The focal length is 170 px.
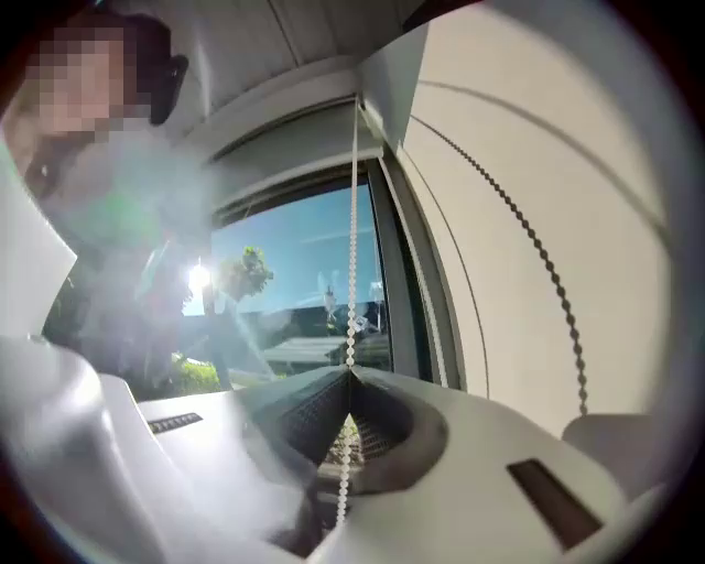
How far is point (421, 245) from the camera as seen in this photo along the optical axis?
0.738 feet

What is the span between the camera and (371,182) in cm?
34.9

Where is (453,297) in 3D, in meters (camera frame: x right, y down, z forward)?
(0.113, 0.015, 0.169)

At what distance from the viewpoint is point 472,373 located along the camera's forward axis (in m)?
0.13

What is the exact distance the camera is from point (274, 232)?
1.901 ft

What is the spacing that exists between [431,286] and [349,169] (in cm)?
48.3

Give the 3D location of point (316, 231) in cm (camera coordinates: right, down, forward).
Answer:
(-12.3, -18.1, 54.6)

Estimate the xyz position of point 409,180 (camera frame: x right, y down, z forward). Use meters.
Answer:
(0.104, -0.193, 0.268)

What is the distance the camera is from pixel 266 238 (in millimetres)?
583

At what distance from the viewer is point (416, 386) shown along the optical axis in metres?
0.07

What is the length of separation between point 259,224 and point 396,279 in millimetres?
623

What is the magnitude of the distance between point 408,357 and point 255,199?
2.392 ft

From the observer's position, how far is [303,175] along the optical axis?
50.8 centimetres

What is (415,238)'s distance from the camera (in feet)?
0.76

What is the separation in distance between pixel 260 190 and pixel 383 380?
28.86 inches

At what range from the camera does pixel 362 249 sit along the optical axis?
488mm
